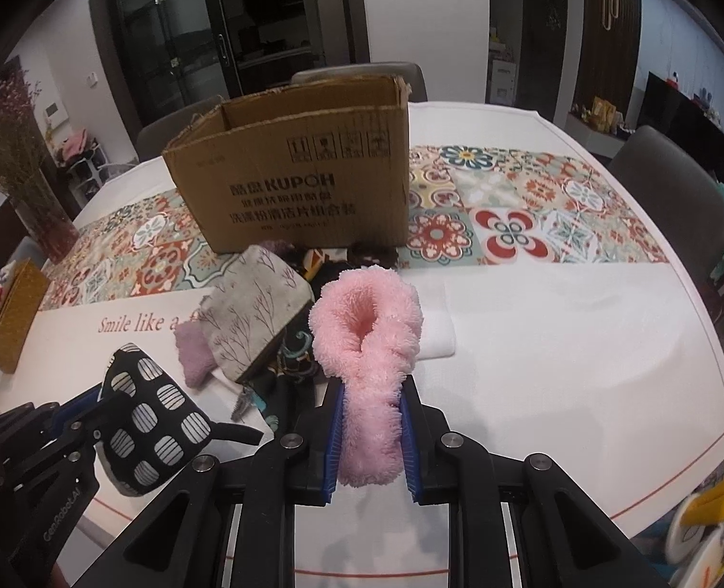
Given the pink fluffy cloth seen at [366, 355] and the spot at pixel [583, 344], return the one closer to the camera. the pink fluffy cloth seen at [366, 355]
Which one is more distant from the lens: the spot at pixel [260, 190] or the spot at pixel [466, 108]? the spot at pixel [466, 108]
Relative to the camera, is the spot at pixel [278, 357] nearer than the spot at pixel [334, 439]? no
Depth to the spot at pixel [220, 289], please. about 8.9 inches
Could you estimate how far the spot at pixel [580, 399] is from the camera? about 7.3 inches
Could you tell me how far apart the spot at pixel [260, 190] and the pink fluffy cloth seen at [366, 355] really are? about 8.3 inches
